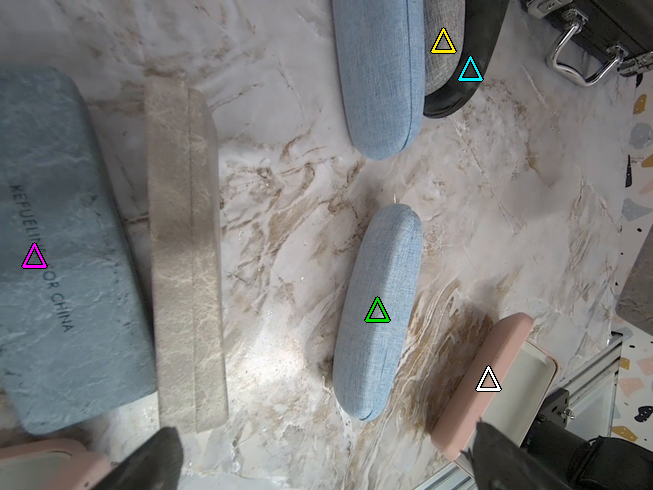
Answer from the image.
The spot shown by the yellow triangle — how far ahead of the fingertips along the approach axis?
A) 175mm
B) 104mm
A) 175mm
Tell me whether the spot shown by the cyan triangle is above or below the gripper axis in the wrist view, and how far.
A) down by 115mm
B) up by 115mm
B) up by 115mm
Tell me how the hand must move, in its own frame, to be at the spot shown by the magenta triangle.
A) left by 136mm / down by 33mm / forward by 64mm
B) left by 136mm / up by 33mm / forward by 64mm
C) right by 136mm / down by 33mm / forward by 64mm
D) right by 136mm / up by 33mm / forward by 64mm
B) left by 136mm / up by 33mm / forward by 64mm
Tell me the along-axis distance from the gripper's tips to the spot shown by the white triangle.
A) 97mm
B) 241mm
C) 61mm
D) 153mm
D) 153mm
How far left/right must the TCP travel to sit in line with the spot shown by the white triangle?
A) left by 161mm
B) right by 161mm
B) right by 161mm
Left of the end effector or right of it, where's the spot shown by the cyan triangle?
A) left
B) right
B) right
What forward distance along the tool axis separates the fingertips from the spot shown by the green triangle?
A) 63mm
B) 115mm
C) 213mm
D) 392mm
B) 115mm
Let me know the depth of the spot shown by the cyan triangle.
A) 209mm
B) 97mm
A) 209mm
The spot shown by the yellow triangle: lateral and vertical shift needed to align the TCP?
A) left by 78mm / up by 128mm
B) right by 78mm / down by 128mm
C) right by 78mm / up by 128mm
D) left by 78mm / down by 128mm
C) right by 78mm / up by 128mm
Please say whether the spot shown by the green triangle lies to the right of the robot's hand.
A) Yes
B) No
A) Yes
